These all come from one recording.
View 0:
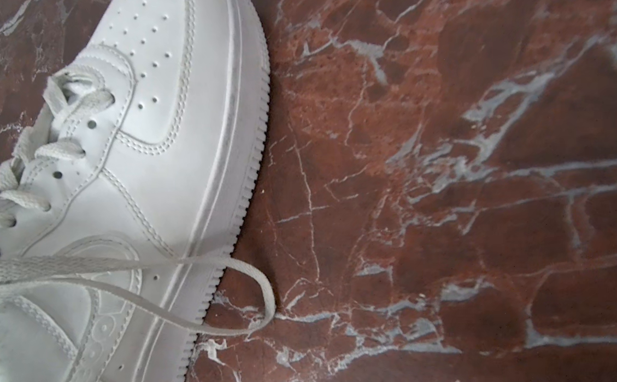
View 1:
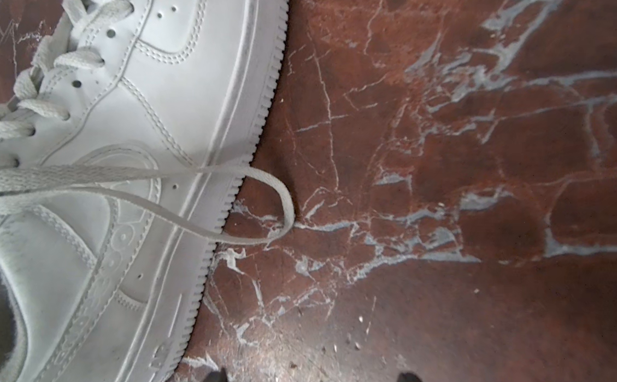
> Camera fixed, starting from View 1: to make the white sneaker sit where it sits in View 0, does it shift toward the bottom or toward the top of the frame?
toward the bottom
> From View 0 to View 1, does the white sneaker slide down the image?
no
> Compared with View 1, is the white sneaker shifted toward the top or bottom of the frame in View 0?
bottom
